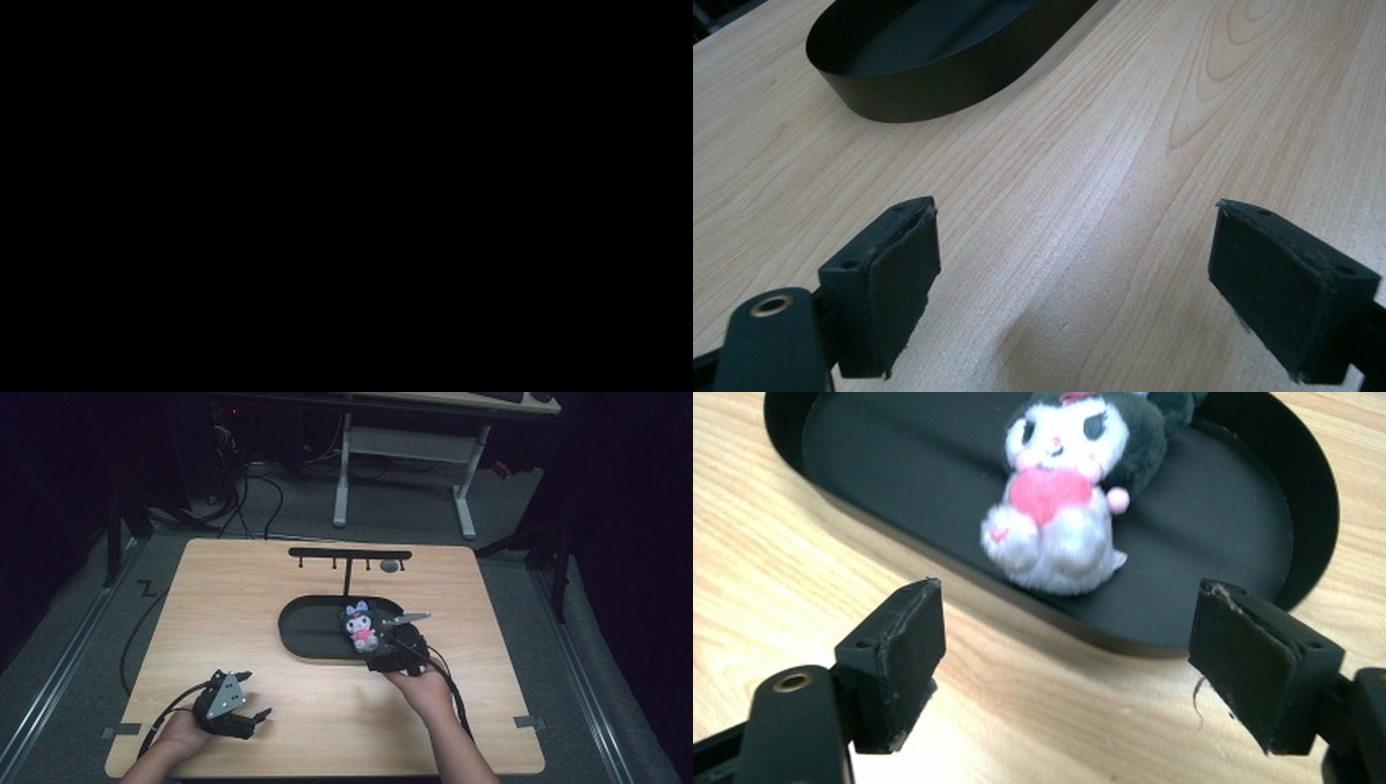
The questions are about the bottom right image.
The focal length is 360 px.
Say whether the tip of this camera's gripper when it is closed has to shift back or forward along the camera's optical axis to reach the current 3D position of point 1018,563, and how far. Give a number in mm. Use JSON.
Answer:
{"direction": "forward", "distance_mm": 29}

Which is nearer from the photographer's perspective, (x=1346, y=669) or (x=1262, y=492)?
(x=1346, y=669)

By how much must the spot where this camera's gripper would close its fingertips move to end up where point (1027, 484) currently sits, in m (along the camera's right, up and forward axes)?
(-0.013, 0.048, 0.029)

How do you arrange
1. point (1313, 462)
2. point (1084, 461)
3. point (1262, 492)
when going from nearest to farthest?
point (1084, 461), point (1313, 462), point (1262, 492)

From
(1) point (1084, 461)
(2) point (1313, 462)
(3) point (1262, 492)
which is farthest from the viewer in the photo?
(3) point (1262, 492)

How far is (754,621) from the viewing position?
17.7 cm

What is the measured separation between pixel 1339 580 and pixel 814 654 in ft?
0.842

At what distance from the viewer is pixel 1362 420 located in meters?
0.205

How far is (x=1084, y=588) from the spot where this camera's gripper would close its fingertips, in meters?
0.038

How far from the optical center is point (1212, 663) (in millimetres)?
91

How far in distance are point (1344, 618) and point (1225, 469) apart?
0.094 meters

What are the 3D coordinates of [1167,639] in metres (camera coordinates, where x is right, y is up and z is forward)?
(0.060, -0.024, 0.164)

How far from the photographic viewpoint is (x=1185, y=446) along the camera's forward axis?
201mm

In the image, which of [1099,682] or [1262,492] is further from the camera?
[1262,492]

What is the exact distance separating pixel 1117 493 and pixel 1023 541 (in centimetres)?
4.9

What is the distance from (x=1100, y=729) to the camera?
0.153 meters

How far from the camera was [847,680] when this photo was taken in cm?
6.6

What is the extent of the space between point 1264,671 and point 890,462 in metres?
0.209

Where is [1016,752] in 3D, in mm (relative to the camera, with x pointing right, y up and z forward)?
(-10, -70, 151)

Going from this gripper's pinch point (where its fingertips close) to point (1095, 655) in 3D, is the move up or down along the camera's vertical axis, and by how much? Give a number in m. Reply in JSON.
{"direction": "down", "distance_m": 0.025}

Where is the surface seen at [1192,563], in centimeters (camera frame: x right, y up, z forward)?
(7.6, 1.2, 17.7)

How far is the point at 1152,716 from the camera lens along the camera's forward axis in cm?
15.4

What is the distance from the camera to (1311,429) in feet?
0.673

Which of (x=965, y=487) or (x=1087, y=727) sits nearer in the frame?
(x=1087, y=727)

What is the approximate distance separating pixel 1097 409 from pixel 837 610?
6.09 inches

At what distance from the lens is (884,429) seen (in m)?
0.215

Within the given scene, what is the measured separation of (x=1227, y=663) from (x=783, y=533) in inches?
8.72
